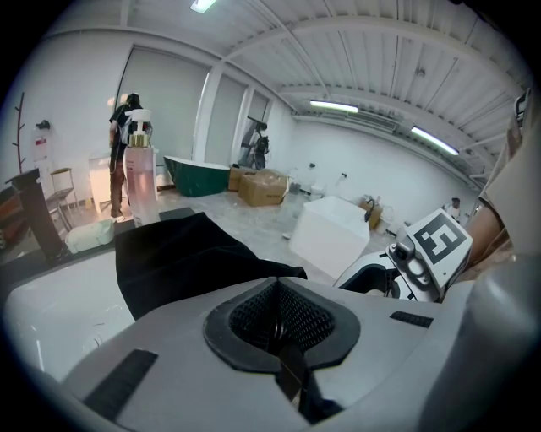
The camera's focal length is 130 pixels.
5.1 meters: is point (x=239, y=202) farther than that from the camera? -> no
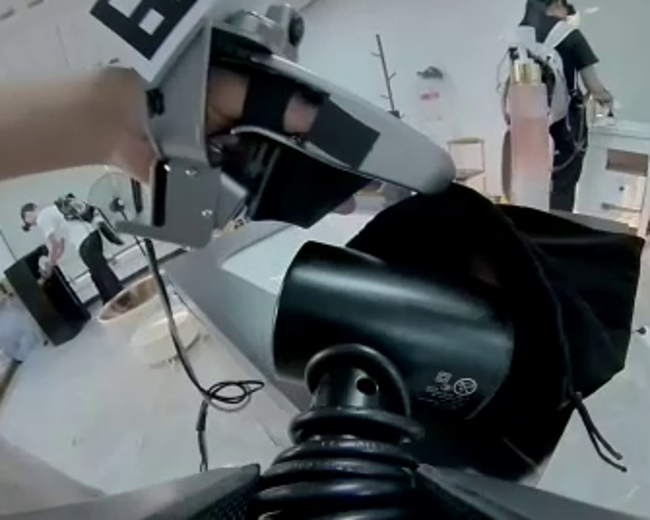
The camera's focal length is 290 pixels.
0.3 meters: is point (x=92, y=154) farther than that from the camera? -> no
